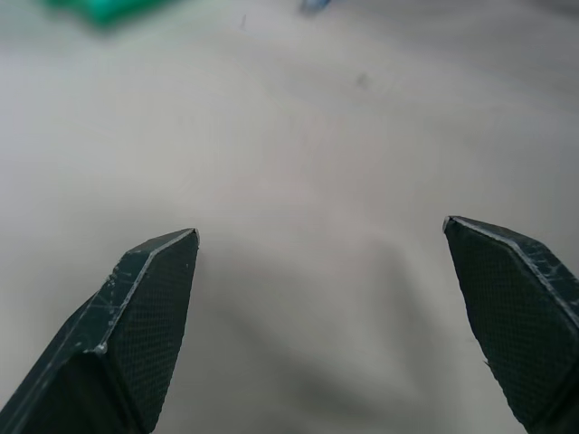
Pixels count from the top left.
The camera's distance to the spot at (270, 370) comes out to 3.8 inches.
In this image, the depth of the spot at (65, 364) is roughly 2.1 inches.
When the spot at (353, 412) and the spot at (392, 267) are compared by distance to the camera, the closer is the spot at (353, 412).
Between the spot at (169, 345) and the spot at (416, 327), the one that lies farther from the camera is the spot at (416, 327).
